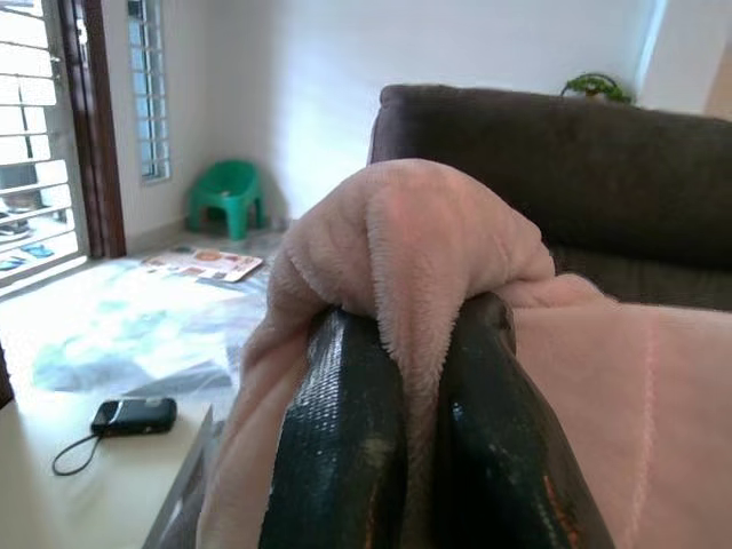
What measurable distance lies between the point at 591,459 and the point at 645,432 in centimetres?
1.4

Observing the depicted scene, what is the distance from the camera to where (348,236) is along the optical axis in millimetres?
74

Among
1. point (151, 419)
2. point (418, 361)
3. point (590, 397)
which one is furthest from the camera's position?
point (151, 419)

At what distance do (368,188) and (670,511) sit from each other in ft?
0.259

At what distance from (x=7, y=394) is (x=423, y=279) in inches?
39.46

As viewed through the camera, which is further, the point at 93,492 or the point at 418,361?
the point at 93,492

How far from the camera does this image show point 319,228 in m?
0.079

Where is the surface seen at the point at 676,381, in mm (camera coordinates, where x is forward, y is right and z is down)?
(97, 65, 23)

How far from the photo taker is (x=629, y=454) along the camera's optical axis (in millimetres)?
87

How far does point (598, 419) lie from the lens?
0.301 feet

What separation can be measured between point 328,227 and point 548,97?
0.732 m

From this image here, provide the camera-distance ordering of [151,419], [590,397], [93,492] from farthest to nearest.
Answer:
1. [151,419]
2. [93,492]
3. [590,397]

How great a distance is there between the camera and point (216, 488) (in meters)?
0.093

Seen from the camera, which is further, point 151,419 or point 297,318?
point 151,419

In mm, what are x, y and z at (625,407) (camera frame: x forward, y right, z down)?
(93, 52, 28)

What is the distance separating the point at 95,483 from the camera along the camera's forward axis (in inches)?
25.73

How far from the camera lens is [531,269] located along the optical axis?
0.112 metres

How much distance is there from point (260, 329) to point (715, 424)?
0.320 feet

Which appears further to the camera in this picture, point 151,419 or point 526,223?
point 151,419

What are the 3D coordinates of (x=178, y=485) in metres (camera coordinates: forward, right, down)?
(0.688, -0.286, 0.323)

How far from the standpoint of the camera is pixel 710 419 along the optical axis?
0.092 metres

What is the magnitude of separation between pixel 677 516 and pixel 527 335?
0.042m

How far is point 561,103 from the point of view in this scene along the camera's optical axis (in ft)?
2.270
